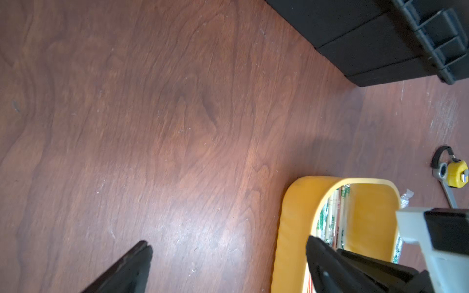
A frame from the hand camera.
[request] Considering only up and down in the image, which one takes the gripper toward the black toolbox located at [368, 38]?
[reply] up
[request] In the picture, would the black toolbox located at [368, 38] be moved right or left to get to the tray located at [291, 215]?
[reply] left
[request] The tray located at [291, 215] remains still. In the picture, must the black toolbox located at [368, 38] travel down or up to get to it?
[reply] down
